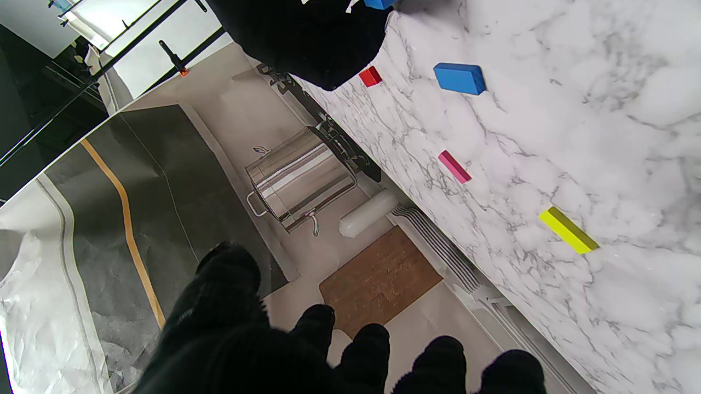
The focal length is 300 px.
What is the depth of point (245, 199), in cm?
83.6
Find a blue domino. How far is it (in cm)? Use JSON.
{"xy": [461, 78], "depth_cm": 21.6}
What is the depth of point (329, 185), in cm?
81.0
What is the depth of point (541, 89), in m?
0.173
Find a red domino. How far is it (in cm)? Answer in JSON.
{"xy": [446, 159], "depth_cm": 34.2}
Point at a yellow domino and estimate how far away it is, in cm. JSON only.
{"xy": [553, 218], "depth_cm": 24.2}
